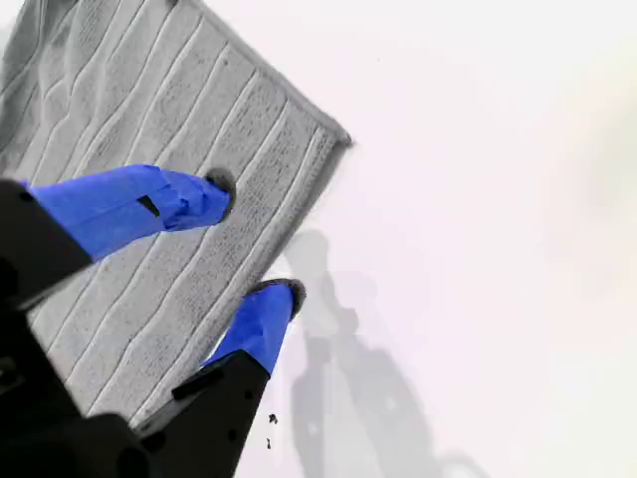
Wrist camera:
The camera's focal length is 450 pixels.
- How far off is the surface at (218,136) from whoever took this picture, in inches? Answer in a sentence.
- The camera is separated from the surface at (218,136) by 8.0 in.
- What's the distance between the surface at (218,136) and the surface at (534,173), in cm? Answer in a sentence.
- As the crow flies, the surface at (218,136) to the surface at (534,173) is 13.2 cm.
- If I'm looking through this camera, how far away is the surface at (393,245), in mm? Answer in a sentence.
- Along the camera's viewing axis, the surface at (393,245) is 157 mm out.
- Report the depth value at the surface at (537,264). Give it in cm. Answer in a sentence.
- The surface at (537,264) sits 13.7 cm from the camera.
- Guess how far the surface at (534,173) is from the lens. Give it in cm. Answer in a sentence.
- The surface at (534,173) has a depth from the camera of 14.0 cm.
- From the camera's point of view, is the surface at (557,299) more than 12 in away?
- No
